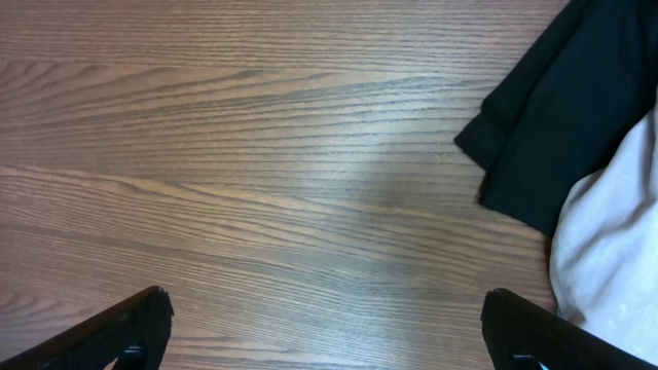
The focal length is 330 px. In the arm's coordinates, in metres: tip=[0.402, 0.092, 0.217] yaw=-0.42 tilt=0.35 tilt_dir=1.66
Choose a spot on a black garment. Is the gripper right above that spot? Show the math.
Black garment: at (572, 98)
Going straight down, the gripper lands at: (369, 192)
Offset right in the picture ≈ 0.155 m
Offset up in the picture ≈ 0.081 m
Picture right, in the arm's axes = (cos(yaw), sin(yaw)) = (cos(-0.42), sin(-0.42)) = (0.913, -0.408)
Picture up, in the arm's axes = (-sin(yaw), cos(yaw)) = (0.408, 0.913)
Move = offset right × picture right + offset up × picture up = 0.155 × (0.913, -0.408) + 0.081 × (0.408, 0.913) = (0.175, 0.011) m
Target = tip + move = (0.402, 0.092) + (0.175, 0.011) = (0.577, 0.103) m
Distance to move = √(0.175² + 0.011²) = 0.175 m
Lined up (within 0.02 m)? 0.175 ≥ 0.02, so no
